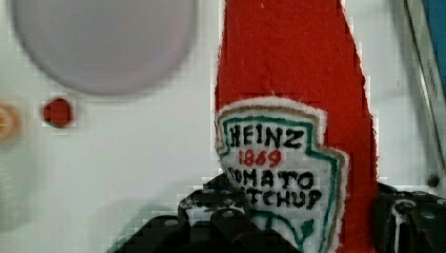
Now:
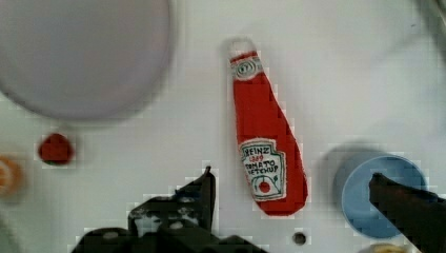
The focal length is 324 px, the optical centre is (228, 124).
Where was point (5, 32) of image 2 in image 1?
out of view
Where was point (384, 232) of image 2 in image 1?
hidden
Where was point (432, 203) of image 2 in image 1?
on the gripper
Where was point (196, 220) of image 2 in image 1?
on the gripper
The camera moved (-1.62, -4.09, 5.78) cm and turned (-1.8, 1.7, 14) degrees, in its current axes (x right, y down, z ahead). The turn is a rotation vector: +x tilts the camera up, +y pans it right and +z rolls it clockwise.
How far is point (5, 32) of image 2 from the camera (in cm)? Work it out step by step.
Same point in image 1: out of view, so can't triangulate
Estimated depth: about 36.5 cm
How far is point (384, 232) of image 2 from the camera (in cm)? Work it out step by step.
Same point in image 1: hidden, so can't triangulate
Estimated depth: about 38.7 cm
